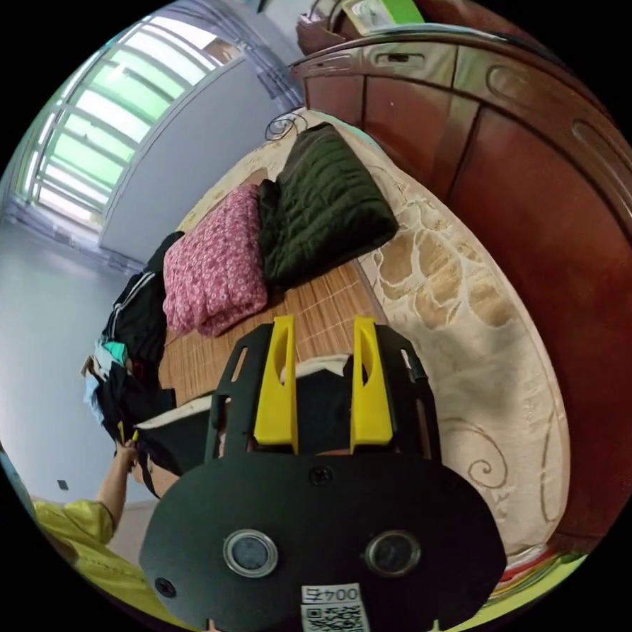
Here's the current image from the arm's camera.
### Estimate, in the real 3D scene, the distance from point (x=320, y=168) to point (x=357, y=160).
roughly 9.3 centimeters

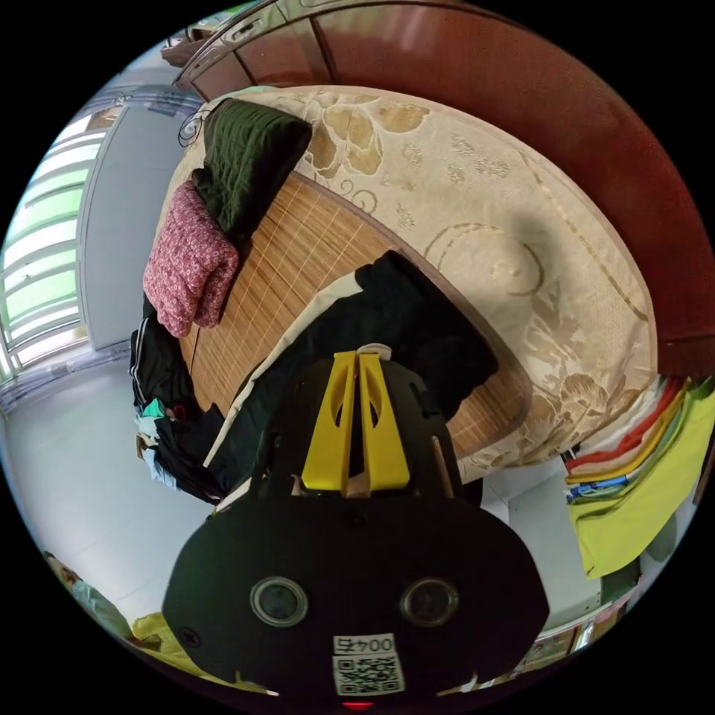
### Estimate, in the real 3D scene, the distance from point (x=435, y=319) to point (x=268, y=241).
roughly 42.9 centimeters

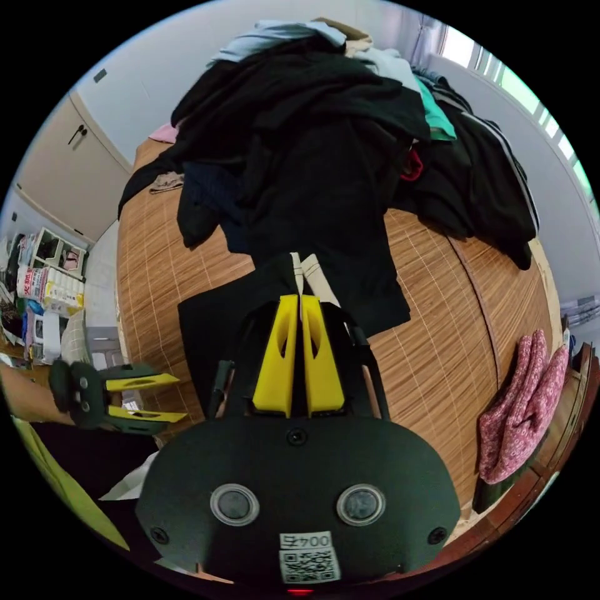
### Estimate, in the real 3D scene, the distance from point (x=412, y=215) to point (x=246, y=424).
roughly 41.2 centimeters

